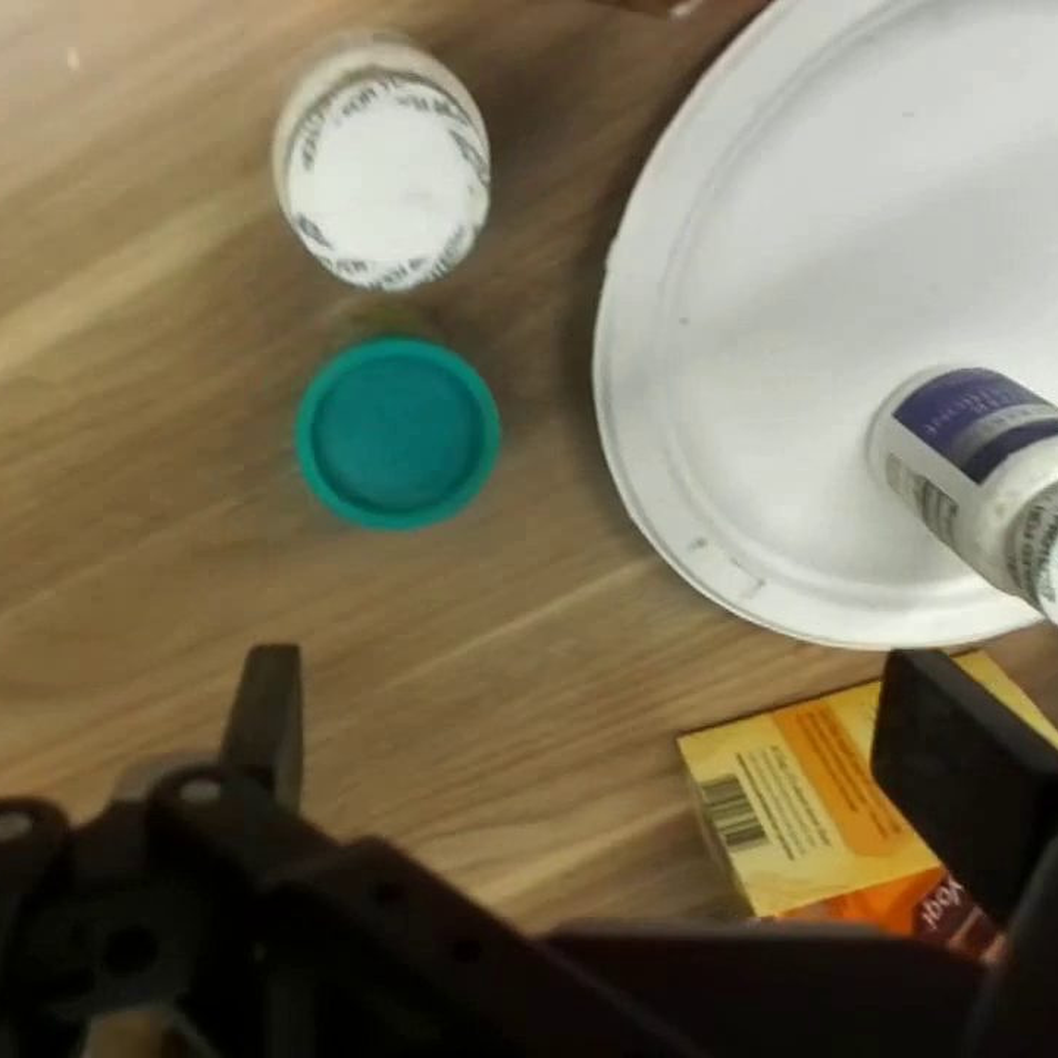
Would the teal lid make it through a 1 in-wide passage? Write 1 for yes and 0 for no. 0
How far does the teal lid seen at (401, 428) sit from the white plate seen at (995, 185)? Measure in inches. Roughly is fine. The distance is about 7 in.
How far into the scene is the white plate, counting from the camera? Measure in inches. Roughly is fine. 12 in.
